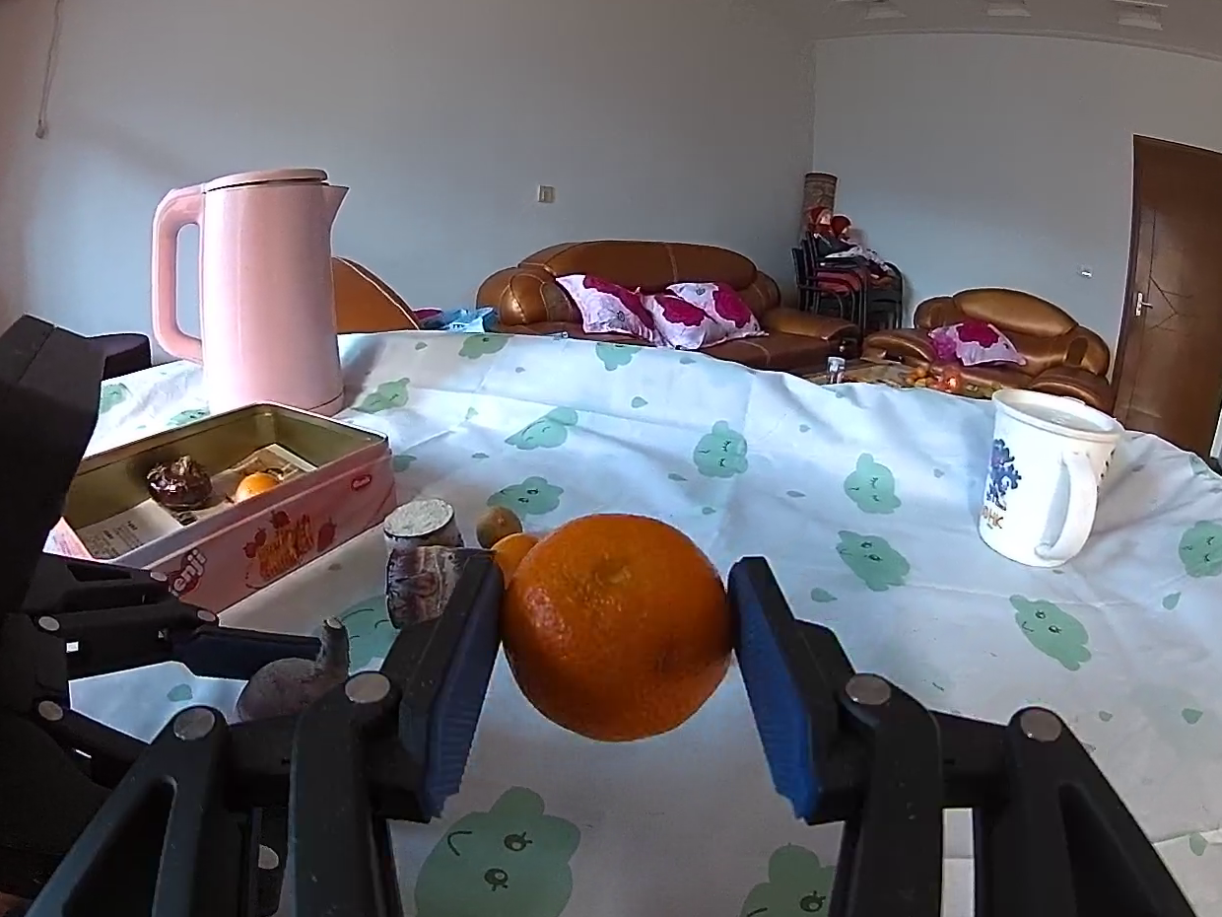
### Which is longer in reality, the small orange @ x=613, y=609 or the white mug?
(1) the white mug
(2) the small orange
1

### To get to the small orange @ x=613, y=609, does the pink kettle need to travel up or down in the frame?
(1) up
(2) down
2

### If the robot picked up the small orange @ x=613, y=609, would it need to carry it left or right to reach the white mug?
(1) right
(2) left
1

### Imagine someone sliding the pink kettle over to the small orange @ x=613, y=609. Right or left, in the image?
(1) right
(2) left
1

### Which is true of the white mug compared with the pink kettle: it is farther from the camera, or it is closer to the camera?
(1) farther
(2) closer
2

